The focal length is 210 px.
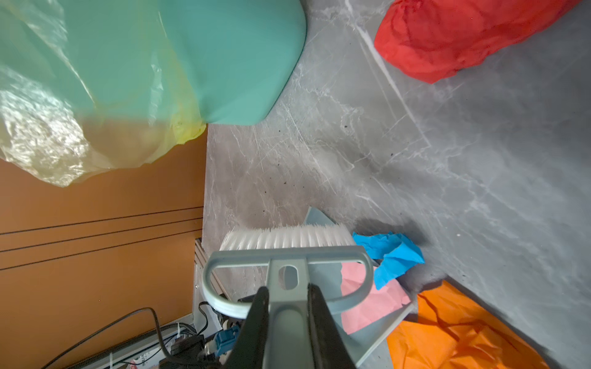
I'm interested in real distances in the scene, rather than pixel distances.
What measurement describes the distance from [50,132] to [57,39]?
58 millimetres

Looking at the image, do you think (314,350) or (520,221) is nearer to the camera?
(314,350)

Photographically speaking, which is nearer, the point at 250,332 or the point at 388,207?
the point at 250,332

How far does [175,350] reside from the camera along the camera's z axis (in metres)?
0.356

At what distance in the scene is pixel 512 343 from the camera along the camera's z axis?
13.0 cm

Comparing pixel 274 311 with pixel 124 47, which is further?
pixel 124 47

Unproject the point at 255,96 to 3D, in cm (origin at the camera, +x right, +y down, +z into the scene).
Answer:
(-4.5, -10.3, 27.7)

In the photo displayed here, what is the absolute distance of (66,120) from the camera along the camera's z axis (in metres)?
0.139

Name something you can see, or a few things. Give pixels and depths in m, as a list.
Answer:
- bright blue scrap (391,255): 0.164 m

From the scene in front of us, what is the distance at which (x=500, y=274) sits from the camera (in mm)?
136

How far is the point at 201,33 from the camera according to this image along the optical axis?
18.5cm

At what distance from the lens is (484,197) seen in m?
0.140

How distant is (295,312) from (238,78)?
0.766ft

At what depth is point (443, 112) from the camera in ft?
0.510

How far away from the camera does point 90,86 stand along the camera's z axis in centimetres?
13.8

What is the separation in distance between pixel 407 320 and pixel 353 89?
8.12 inches

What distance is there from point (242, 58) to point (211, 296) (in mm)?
216

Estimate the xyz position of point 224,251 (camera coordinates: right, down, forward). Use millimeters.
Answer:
(-36, 38, 115)
